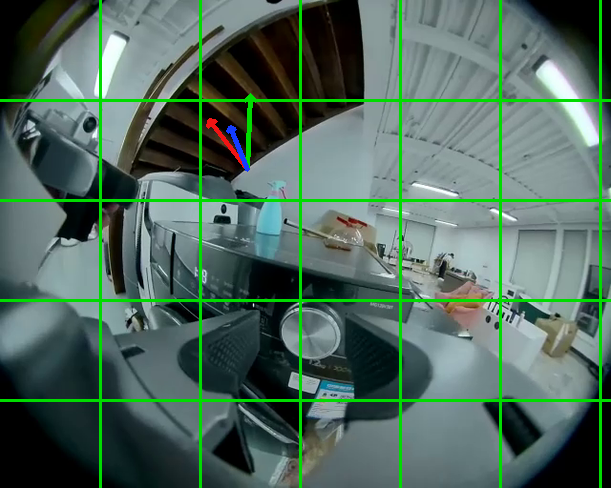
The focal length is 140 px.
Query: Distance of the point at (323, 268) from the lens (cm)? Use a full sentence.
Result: In this image, the depth of the point at (323, 268) is roughly 16.2 cm.
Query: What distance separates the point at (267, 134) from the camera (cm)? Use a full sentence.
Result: The point at (267, 134) has a depth from the camera of 148.2 cm.
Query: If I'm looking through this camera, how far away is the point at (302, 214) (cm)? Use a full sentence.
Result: The z-distance from the camera to the point at (302, 214) is 172.0 cm.
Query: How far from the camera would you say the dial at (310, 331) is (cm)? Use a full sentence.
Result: The distance from the camera to the dial at (310, 331) is 13.0 cm.
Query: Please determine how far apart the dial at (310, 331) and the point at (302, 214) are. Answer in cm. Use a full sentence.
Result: A straight line from the dial at (310, 331) to the point at (302, 214) would be 164.8 cm long.
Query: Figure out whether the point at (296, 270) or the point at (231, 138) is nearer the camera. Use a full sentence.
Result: In the depth comparison of the point at (231, 138) and the point at (296, 270), the closer one is the point at (296, 270).
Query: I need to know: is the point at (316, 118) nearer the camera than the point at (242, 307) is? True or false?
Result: false
